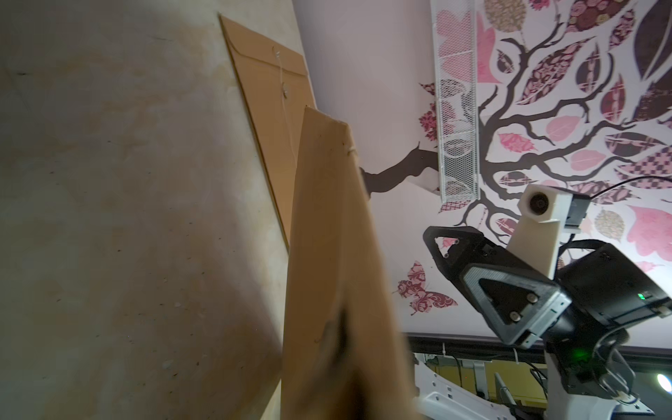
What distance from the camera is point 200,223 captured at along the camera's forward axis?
0.771ft

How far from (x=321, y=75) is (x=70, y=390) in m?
0.615

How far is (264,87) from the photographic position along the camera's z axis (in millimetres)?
366

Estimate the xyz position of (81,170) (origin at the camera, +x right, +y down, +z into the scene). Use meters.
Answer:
(-0.174, -0.020, 0.158)

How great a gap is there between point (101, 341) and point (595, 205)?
0.807 metres

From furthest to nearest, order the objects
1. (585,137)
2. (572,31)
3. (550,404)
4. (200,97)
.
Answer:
(585,137) → (572,31) → (550,404) → (200,97)

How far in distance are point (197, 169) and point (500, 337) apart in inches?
12.79

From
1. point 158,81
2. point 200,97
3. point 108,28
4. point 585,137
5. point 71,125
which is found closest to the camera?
point 71,125

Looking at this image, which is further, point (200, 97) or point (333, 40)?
point (333, 40)

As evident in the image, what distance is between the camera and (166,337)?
0.634 feet

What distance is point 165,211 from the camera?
0.673ft

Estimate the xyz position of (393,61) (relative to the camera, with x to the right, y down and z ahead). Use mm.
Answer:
(125, -301, 537)

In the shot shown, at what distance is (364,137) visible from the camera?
0.613 m

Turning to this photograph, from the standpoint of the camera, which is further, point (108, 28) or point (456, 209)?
point (456, 209)

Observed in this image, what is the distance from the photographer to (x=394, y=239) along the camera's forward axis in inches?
26.95

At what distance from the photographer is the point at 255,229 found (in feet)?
1.013

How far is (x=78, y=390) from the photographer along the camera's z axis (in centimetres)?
14.4

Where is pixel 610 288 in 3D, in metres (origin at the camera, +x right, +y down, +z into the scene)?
(0.271, 0.081, 0.233)

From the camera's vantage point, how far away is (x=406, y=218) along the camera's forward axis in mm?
654

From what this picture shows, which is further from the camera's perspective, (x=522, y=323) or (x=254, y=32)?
(x=254, y=32)

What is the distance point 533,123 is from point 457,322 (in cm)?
53.6

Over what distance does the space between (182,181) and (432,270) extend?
0.650 meters

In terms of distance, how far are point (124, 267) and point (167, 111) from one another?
5.23 inches
